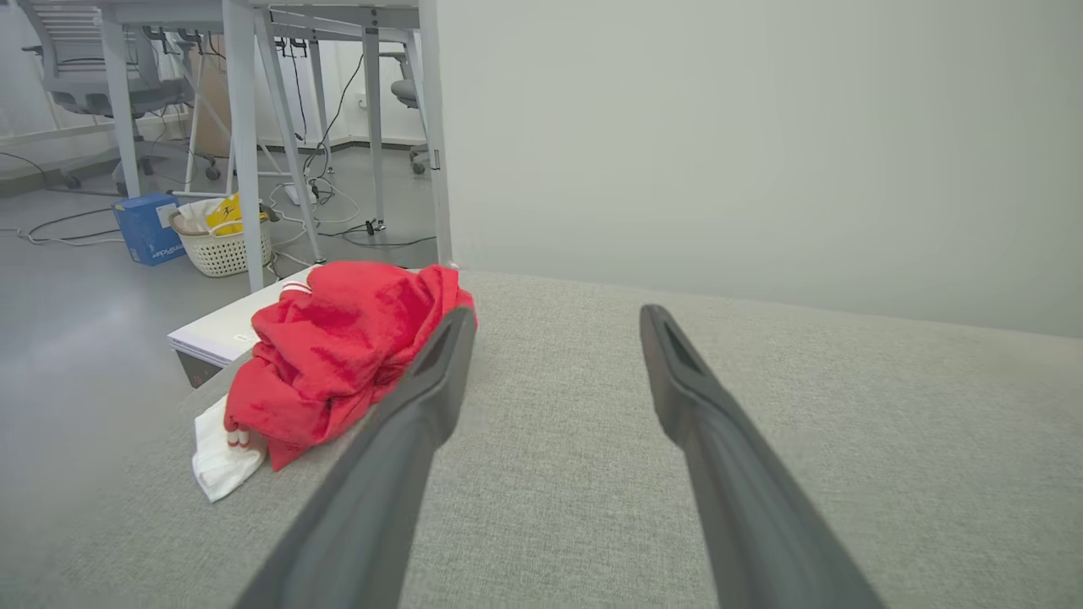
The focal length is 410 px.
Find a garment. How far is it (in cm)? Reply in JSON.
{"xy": [343, 331], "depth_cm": 29.6}
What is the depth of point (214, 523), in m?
0.221
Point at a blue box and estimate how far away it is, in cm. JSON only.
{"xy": [152, 239], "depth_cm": 129.1}
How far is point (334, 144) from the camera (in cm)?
290.6
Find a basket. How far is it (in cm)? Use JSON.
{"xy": [216, 252], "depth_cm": 122.6}
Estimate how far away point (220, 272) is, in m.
1.260
